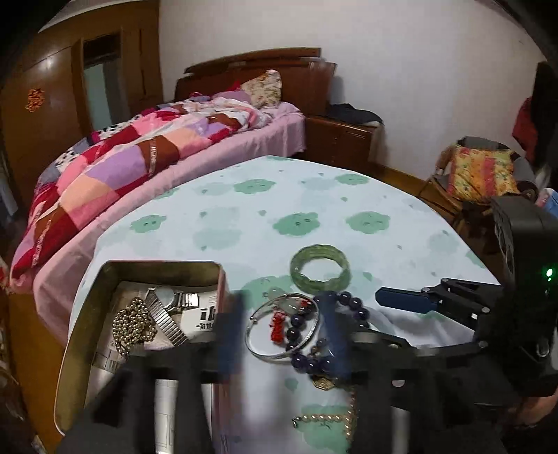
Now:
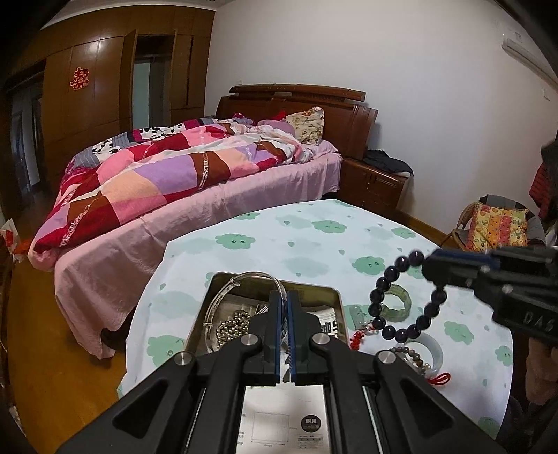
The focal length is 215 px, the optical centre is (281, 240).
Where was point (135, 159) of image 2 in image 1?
[88, 162]
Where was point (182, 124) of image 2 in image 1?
[139, 115]
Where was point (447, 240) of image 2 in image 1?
[427, 186]
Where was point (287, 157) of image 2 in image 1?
[241, 125]
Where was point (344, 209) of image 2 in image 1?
[278, 163]
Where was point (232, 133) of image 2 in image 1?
[185, 112]
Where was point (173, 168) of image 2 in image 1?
[122, 162]
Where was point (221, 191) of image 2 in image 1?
[171, 173]
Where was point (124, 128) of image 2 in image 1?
[85, 134]
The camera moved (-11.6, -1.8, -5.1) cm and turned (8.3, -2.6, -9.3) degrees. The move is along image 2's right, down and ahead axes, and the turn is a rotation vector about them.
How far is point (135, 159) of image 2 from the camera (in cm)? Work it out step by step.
Same point in image 1: (88, 162)
Lens distortion: too large to triangulate
Depth by eye ~ 78.1 cm
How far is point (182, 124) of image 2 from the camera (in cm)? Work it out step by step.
Same point in image 1: (139, 115)
Lens distortion: too large to triangulate
Depth by eye ~ 176.9 cm
